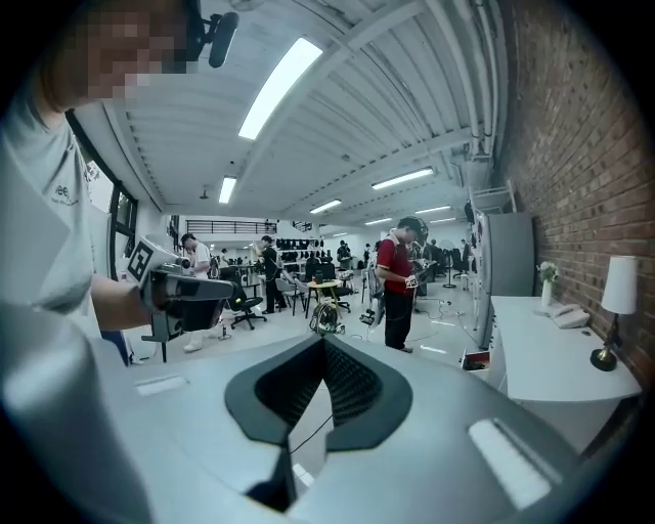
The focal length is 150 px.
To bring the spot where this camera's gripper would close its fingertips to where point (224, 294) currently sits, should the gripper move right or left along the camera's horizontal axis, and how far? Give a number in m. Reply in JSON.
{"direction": "left", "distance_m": 0.140}

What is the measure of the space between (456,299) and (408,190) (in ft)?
9.969

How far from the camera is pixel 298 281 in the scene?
10.036ft

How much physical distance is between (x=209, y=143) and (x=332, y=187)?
2.644 metres

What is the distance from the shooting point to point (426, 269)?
1.190 meters

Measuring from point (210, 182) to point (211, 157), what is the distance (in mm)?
965

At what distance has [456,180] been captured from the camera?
2.604m

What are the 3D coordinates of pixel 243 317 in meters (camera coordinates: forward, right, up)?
(2.645, -1.614, -1.134)

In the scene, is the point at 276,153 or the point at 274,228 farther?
the point at 274,228

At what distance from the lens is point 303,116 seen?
4.915ft

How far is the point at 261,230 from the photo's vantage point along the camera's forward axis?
464.8cm

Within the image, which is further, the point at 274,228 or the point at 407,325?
the point at 274,228

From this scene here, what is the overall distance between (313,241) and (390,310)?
11.126 ft

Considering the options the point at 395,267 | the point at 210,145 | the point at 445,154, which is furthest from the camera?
the point at 445,154

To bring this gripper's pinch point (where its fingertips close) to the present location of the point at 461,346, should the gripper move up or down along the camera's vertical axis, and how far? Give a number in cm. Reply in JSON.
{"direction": "down", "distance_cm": 102.0}

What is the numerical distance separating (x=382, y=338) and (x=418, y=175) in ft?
8.981

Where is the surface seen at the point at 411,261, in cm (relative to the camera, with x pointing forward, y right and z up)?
(129.0, 76.7, -2.4)

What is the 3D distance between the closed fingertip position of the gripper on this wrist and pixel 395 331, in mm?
1495

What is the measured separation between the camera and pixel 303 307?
3378 mm

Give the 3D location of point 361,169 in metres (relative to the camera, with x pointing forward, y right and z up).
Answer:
(2.828, 0.703, 1.816)

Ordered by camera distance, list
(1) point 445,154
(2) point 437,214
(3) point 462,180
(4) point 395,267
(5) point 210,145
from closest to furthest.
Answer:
(4) point 395,267 < (5) point 210,145 < (1) point 445,154 < (3) point 462,180 < (2) point 437,214

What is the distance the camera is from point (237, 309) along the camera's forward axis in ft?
8.409

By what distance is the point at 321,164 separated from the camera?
2.666 m

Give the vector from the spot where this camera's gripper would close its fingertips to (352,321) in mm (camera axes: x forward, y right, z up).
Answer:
(2480, 457, -1061)

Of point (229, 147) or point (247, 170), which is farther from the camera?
point (247, 170)

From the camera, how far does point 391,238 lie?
1323 millimetres

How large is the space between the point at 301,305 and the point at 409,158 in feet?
12.360
